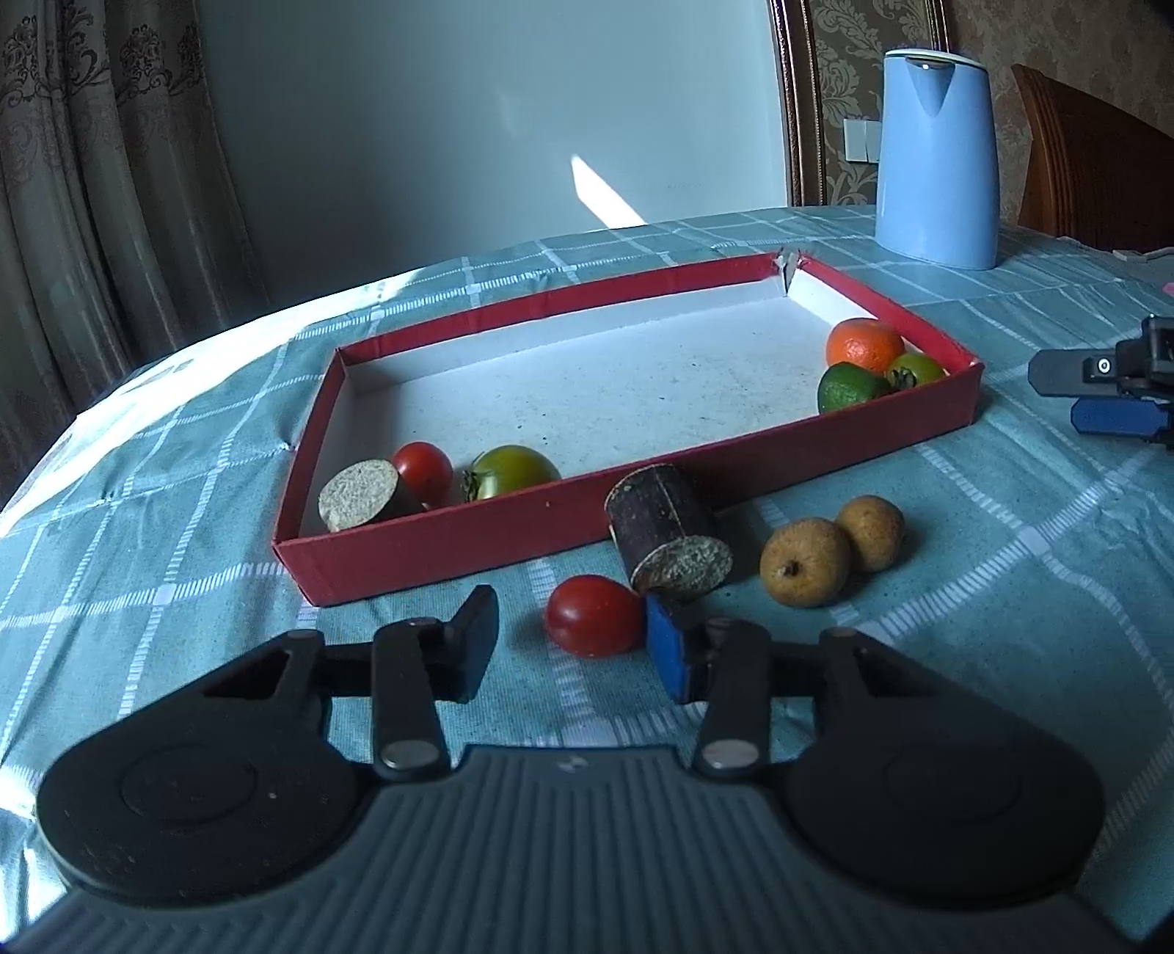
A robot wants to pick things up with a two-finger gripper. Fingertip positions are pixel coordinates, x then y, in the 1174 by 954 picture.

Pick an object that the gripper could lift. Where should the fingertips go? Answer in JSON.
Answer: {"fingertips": [[806, 509], [892, 608]]}

